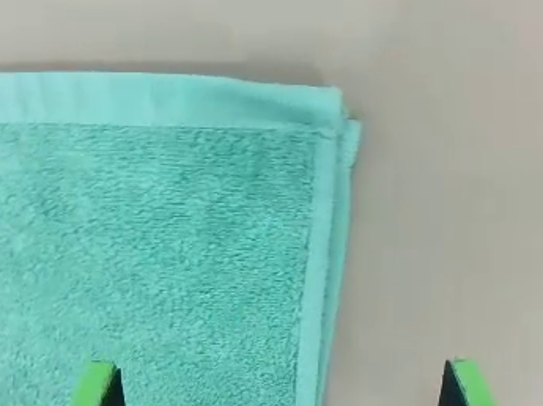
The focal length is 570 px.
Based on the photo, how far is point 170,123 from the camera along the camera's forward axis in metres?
0.207

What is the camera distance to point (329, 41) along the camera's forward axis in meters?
0.194

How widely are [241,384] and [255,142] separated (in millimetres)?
101

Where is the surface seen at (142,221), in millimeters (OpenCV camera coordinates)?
(-49, 7, 215)

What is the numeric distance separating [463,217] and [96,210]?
0.140m

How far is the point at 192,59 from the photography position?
200mm

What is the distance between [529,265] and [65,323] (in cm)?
19.4

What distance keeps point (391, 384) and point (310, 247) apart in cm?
7.0

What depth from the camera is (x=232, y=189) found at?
0.683ft

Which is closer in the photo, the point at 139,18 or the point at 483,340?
the point at 139,18

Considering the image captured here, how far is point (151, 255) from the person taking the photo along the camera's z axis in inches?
8.59

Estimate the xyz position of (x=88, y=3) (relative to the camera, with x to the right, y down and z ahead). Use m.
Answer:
(-0.068, -0.074, 0.197)

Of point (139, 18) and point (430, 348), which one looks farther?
point (430, 348)

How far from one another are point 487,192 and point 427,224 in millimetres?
26

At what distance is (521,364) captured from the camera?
219 millimetres

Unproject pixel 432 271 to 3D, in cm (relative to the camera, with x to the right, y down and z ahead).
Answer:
(6.2, 2.6, 21.2)

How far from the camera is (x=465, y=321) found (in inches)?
8.53

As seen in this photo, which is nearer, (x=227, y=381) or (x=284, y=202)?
(x=284, y=202)

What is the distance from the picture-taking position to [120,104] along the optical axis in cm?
20.6

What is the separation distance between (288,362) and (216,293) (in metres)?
0.041

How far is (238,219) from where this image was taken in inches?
8.28
